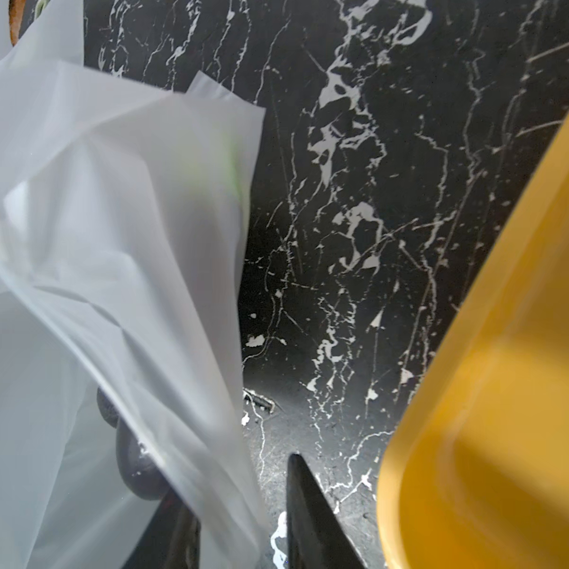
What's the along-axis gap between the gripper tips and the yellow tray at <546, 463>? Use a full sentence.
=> The along-axis distance from the fingertips to the yellow tray at <546, 463> works out to 1.4 in.
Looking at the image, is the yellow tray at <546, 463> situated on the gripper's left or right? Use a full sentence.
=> Relative to my fingers, the yellow tray at <546, 463> is on my right.
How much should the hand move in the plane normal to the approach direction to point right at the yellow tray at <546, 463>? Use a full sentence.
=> In the gripper's own frame, pointing the fingers straight at the yellow tray at <546, 463> calls for a shift of 5.4 in right and 1.7 in down.
